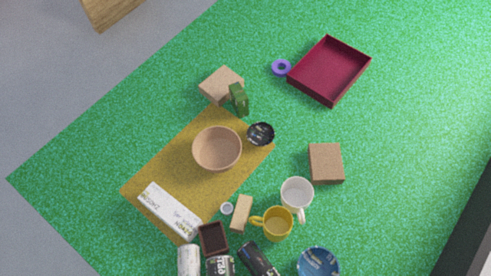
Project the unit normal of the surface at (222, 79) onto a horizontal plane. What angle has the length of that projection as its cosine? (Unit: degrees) 90
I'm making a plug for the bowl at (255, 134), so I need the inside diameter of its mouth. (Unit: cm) 8
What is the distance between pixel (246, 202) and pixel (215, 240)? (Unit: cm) 13
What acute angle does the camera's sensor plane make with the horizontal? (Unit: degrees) 29
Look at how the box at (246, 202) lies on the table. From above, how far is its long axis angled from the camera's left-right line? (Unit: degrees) 75
